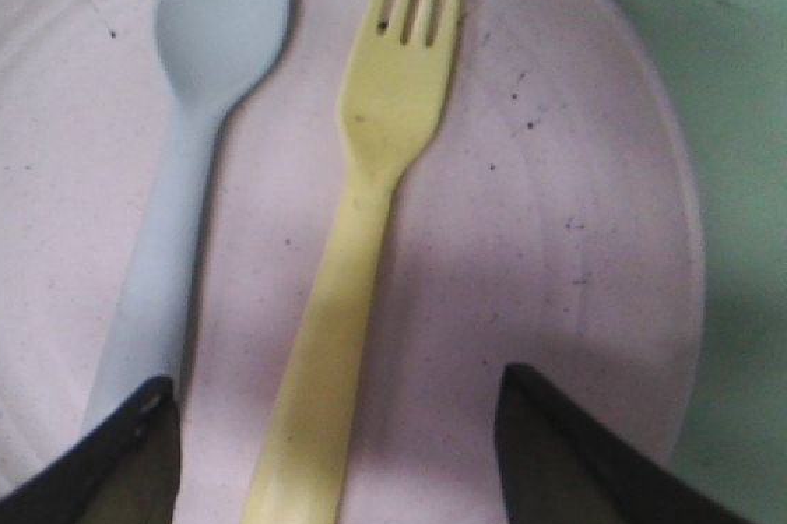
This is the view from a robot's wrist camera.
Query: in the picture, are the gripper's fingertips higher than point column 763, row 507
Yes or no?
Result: Yes.
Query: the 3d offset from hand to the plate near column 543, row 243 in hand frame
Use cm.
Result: Right: 4.7 centimeters, up: 1.0 centimeters and forward: 6.0 centimeters.
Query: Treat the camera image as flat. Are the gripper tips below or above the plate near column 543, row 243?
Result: Below.
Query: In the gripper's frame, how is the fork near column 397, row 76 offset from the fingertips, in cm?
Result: Right: 1.2 centimeters, up: 4.8 centimeters and forward: 7.5 centimeters.
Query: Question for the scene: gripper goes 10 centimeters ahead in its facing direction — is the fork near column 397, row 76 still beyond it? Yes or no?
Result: No.
